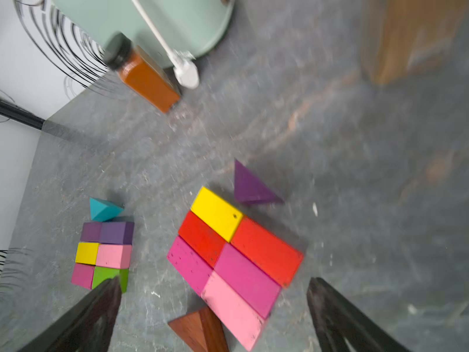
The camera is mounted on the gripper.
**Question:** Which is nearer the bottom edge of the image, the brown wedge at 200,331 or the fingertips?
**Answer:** The brown wedge at 200,331.

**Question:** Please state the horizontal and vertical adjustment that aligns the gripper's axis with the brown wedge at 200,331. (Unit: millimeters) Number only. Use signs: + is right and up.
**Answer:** -13, -104

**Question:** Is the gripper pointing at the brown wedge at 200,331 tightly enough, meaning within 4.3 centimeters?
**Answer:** Nope.

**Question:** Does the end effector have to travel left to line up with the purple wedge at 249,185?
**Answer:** Nope.

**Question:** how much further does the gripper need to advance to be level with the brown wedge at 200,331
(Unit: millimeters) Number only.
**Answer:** 36

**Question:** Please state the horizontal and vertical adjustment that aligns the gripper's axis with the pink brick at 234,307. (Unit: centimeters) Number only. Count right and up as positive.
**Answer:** +1.7, -9.2

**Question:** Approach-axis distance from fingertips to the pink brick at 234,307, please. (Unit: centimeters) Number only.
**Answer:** 4.8

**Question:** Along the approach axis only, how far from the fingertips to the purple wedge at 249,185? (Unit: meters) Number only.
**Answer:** 0.100

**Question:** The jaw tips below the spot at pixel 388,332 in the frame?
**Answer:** Nope.

